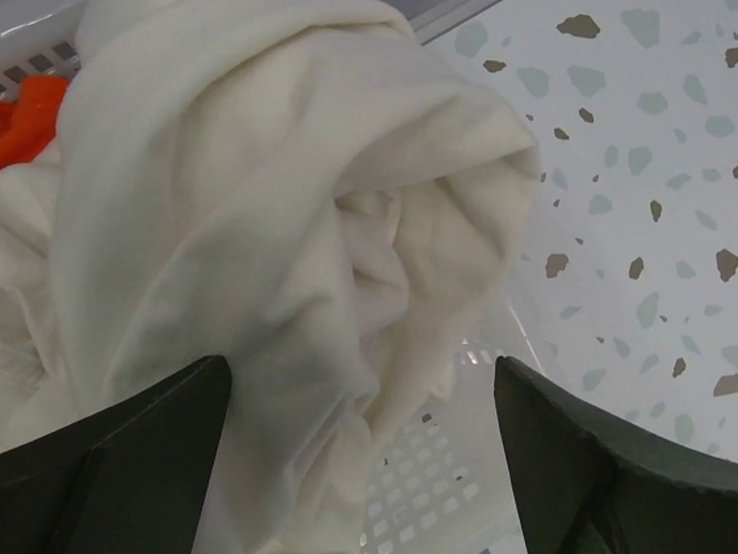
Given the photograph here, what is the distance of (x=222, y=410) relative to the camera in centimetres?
14.4

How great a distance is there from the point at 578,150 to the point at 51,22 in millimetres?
272

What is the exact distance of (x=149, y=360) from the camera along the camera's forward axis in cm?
13.0

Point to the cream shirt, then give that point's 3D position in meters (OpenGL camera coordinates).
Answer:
(260, 227), at (-0.025, 0.011, -0.118)

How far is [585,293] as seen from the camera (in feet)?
0.990

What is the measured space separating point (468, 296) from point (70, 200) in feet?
0.427

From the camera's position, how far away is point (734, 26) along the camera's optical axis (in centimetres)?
31.5

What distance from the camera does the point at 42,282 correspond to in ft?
0.588

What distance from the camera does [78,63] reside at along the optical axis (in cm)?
21.9

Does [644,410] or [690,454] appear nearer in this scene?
[690,454]

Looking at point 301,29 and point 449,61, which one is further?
point 449,61

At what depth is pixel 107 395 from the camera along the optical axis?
13.3cm

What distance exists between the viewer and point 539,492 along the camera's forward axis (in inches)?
4.14

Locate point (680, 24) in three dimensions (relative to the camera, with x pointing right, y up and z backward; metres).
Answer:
(0.196, 0.159, -0.314)

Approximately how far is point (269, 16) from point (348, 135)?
0.038 meters

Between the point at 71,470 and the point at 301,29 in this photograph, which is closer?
the point at 71,470

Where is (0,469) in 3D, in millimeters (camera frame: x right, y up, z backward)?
(-53, -28, -74)

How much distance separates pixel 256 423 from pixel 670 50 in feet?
1.092
